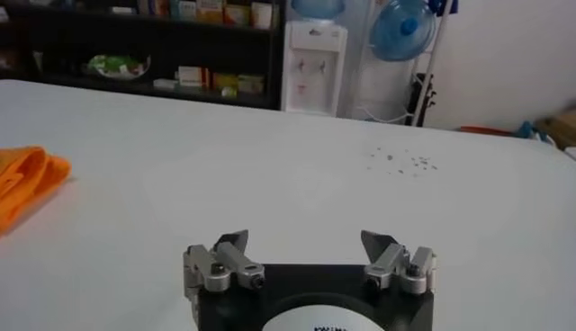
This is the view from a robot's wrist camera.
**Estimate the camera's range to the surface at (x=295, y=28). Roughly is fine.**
around 1.37 meters

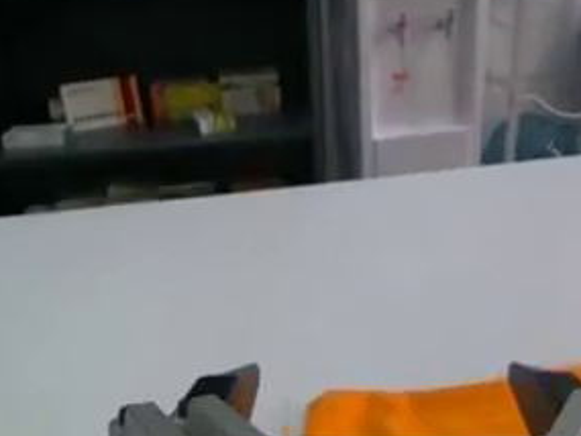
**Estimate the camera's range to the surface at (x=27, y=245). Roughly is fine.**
around 0.49 meters

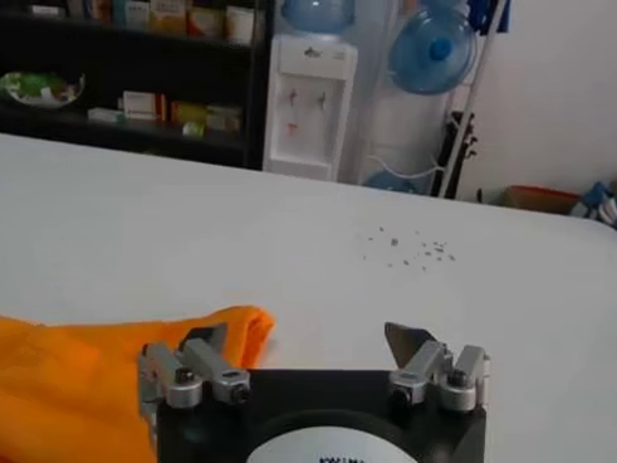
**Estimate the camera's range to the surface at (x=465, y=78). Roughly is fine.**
around 1.53 meters

